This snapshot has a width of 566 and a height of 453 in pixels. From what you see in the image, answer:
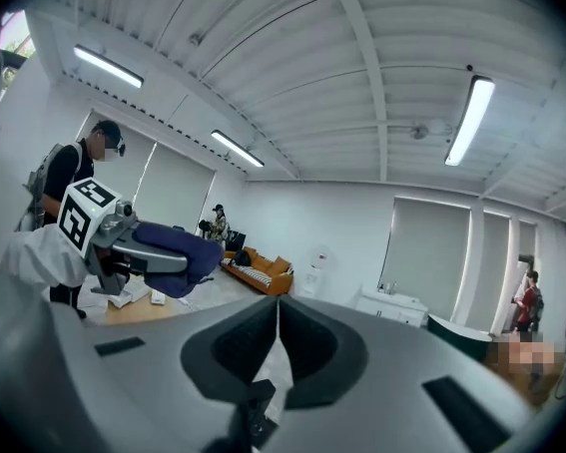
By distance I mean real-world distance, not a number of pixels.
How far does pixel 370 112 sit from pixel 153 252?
210.9 centimetres

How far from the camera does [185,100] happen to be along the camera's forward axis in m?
1.643

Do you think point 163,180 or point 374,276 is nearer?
point 374,276

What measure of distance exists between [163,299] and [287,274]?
237.3 cm

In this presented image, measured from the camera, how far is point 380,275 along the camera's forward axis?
2.294m

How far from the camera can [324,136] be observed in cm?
199.8

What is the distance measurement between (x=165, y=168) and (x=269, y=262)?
130.95 inches

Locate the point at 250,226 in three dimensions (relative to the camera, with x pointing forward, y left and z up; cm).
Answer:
(406.7, 90.4, 1.1)

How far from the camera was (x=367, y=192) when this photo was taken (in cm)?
268.4

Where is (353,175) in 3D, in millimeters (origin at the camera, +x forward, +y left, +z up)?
(2706, -1391, 998)

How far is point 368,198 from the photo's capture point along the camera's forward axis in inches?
104.52

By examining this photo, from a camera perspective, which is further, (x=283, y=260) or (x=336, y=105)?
(x=283, y=260)

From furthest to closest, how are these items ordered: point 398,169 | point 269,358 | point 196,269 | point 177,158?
point 177,158 → point 398,169 → point 269,358 → point 196,269

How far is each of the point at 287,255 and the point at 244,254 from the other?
1.005 meters

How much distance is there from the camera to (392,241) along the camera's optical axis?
7.617 ft

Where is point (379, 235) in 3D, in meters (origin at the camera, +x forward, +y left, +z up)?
(2.438, -1.729, -0.177)

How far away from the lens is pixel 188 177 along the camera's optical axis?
3.293m

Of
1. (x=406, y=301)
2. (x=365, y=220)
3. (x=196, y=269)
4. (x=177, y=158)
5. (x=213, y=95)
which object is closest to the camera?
(x=196, y=269)

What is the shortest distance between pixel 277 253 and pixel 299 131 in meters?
2.555

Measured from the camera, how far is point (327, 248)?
8.798 ft

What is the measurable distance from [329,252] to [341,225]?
23.30 inches

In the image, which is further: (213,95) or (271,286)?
(271,286)

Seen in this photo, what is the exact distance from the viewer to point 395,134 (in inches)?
57.45
